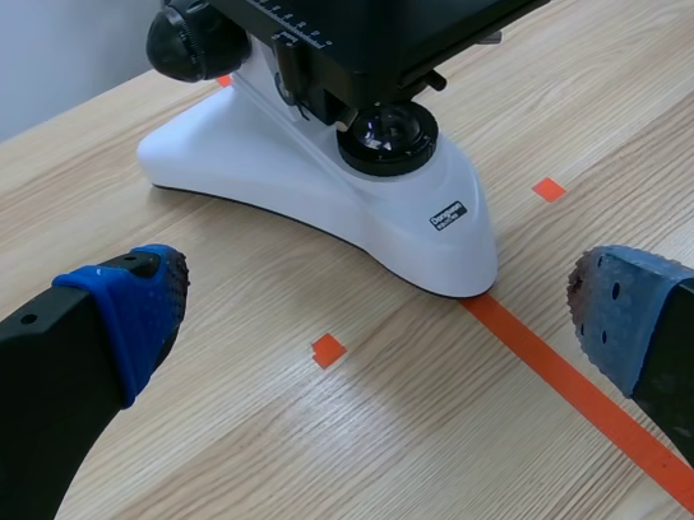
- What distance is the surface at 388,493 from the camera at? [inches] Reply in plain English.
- The surface at 388,493 sits 10.7 in from the camera.
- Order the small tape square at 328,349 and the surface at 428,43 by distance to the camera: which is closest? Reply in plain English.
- Of the small tape square at 328,349 and the surface at 428,43, the lower depth value goes to the surface at 428,43.
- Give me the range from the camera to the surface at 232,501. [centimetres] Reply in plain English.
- From where the picture was taken, the surface at 232,501 is about 27.7 cm away.
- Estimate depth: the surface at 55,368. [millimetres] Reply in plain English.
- In this image, the depth of the surface at 55,368 is roughly 76 mm.
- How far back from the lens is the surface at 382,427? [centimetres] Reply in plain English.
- Seen from the camera, the surface at 382,427 lies at a depth of 29.4 cm.
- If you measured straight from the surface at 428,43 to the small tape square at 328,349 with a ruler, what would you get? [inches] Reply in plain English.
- The distance of the surface at 428,43 from the small tape square at 328,349 is about 7.7 in.
